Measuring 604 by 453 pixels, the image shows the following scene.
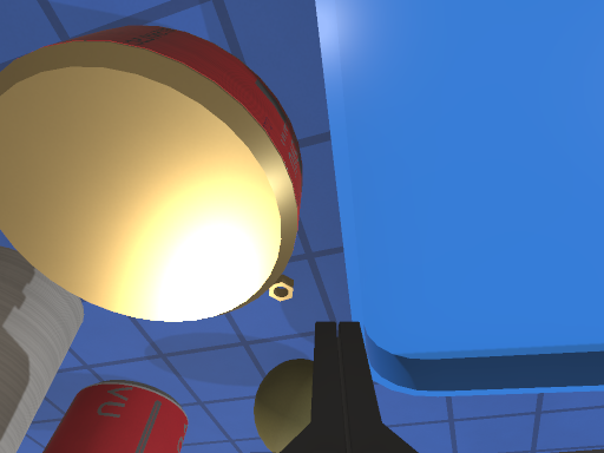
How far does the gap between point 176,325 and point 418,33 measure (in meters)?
0.153

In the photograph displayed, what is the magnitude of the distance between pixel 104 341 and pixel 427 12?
19.5 cm

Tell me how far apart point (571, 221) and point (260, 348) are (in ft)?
0.460

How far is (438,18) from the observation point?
93 mm

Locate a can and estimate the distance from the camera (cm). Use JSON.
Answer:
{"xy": [148, 172], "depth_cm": 8.7}

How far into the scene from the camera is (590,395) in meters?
0.188

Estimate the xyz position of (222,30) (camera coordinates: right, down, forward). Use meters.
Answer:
(-0.022, -0.054, 0.100)

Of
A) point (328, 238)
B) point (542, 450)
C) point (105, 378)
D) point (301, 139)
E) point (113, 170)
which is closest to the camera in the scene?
point (113, 170)

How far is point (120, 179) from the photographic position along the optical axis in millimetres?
88

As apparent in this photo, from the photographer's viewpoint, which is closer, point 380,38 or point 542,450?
point 380,38

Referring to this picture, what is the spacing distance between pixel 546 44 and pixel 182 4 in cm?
9.6

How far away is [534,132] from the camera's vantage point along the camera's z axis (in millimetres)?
109

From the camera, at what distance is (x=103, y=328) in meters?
0.177

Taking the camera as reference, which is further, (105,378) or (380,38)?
(105,378)

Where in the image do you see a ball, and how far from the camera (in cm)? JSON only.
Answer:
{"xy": [283, 402], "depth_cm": 15.2}

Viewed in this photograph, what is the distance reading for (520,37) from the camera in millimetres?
95

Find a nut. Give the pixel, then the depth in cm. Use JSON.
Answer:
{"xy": [282, 291], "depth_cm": 15.4}

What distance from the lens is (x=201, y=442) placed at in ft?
0.790

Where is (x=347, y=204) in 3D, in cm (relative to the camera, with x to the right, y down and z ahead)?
(1.3, -0.6, 10.8)

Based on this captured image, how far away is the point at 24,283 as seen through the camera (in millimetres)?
142
